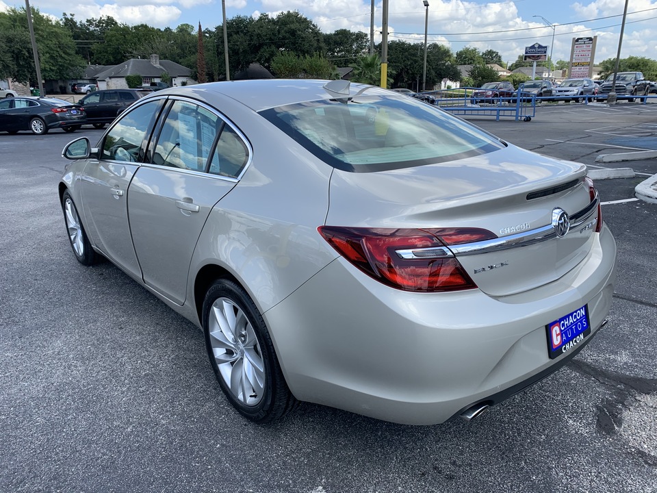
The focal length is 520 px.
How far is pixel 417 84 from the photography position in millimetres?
72250

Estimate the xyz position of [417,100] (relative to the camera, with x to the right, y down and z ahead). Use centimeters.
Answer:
(59, -97, 346)

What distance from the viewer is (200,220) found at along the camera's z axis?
2.58 meters

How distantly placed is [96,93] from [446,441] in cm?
2188

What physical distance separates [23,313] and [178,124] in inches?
78.2

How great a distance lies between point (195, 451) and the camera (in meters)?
2.40

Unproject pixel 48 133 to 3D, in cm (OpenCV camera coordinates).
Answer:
(-1082, -435, 2008)

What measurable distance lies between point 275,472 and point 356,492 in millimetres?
367

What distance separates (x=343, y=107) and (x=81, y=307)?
102 inches

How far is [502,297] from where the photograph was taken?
1971 mm

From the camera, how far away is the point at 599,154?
1159 cm

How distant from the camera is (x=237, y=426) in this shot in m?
2.57

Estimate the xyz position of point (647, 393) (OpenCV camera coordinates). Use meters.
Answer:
(1.68, 0.77, 2.74)

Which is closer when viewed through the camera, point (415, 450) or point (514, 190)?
point (514, 190)

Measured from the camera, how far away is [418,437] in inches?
97.7

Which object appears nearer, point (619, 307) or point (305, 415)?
point (305, 415)

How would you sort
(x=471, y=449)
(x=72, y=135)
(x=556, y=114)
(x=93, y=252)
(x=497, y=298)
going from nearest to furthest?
(x=497, y=298), (x=471, y=449), (x=93, y=252), (x=72, y=135), (x=556, y=114)

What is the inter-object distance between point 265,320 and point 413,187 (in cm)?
82

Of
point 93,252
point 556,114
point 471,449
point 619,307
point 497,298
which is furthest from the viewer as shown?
point 556,114

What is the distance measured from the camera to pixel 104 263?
4883 millimetres

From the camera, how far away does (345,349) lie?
6.53ft

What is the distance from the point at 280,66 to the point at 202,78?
21359 mm
